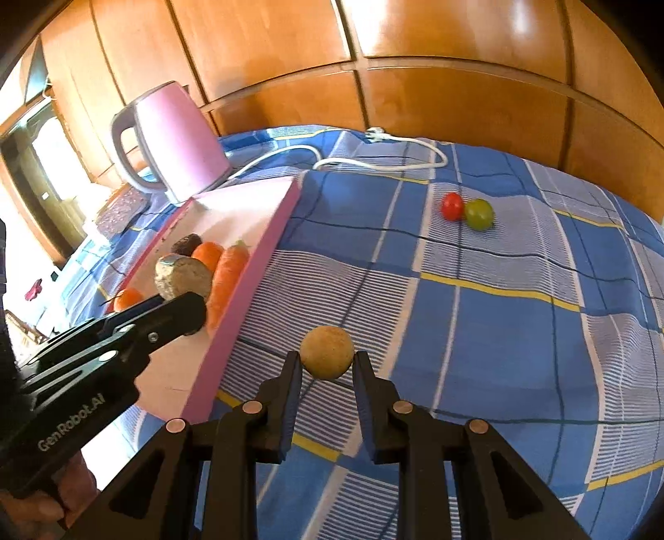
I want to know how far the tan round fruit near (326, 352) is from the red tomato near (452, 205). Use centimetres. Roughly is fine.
21cm

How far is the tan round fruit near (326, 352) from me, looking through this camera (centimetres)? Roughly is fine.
11cm

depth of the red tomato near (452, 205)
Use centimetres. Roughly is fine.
23cm

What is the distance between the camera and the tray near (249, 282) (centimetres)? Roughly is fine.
21cm

